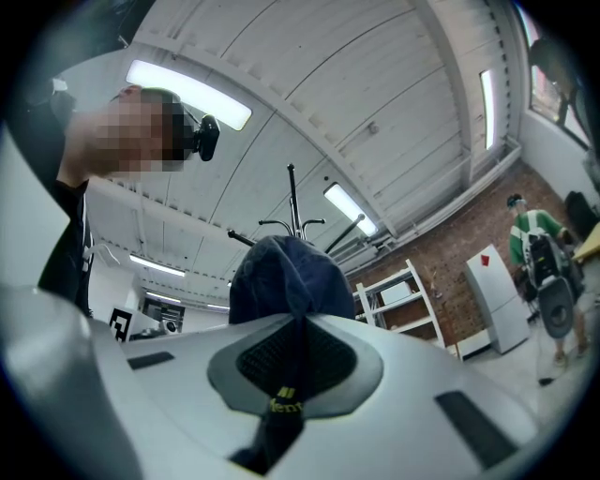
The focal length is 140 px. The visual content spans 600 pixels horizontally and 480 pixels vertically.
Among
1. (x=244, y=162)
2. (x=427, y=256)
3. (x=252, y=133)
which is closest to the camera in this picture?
(x=252, y=133)

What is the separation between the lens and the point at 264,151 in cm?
135.7

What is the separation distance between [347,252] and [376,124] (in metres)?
2.270

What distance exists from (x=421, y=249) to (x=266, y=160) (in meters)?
3.166

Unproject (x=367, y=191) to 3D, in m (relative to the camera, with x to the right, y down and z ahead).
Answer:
(0.869, -0.688, 1.732)

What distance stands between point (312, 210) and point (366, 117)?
1.406 meters

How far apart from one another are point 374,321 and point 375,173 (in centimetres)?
233.9

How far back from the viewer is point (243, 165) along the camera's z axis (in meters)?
1.439

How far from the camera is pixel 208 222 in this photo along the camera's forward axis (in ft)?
6.619

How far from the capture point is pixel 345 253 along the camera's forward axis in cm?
288.4

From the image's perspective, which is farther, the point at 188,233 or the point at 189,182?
the point at 188,233

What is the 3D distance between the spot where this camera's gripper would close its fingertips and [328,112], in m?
1.690

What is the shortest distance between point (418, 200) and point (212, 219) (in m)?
3.637

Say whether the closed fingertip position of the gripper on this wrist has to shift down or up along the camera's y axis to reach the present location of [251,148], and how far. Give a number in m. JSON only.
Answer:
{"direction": "up", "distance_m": 1.066}

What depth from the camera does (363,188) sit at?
5.531 feet

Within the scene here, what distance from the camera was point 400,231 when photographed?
265.6cm

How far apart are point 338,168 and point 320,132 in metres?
0.441

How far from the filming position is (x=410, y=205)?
7.501 ft

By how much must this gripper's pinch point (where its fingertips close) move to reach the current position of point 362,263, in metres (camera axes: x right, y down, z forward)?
(1.454, 0.441, 3.114)

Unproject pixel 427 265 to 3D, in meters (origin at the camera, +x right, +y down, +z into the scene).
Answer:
(2.428, 0.437, 2.208)

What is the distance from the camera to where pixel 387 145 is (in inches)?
54.75

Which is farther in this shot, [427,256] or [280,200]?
[427,256]

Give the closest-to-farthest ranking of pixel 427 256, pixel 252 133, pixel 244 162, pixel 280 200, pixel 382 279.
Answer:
pixel 252 133 → pixel 244 162 → pixel 280 200 → pixel 427 256 → pixel 382 279

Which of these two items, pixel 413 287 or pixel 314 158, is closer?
pixel 314 158

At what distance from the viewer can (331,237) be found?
278.1 cm

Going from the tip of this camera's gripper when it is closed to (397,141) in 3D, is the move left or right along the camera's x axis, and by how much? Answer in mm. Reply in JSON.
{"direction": "right", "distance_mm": 1185}

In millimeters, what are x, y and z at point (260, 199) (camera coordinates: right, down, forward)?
(-570, -604, 1853)
